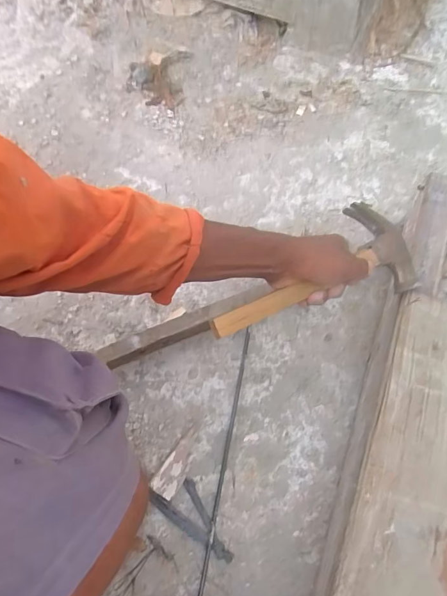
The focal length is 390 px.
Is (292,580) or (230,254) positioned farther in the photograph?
(292,580)

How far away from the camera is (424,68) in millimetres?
785

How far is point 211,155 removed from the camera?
722 millimetres

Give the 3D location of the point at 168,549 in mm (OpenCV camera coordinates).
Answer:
(-72, 330, 484)

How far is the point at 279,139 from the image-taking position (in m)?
0.732

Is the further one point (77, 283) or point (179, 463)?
point (179, 463)

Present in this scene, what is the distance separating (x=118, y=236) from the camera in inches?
13.22

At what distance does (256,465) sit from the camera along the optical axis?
0.521 m

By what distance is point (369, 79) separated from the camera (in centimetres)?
78.1

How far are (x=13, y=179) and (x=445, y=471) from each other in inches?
19.55

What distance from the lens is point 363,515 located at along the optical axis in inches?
15.58

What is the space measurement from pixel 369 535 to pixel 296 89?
2.458 ft

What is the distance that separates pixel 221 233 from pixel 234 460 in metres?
0.318

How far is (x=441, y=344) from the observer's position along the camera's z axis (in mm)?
464

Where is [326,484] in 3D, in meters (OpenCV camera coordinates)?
(0.142, 0.257, 0.505)

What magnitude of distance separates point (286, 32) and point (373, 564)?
2.901ft

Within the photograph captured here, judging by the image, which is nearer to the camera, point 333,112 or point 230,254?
point 230,254

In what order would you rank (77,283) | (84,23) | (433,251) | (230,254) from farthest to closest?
(84,23) → (433,251) → (230,254) → (77,283)

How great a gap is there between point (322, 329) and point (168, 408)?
10.26 inches

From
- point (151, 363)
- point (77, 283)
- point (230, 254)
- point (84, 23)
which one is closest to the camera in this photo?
point (77, 283)

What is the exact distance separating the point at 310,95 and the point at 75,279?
0.628 metres

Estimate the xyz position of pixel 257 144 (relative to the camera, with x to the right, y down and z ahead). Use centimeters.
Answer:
(6.3, -27.2, 72.8)

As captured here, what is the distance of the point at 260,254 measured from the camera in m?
0.413
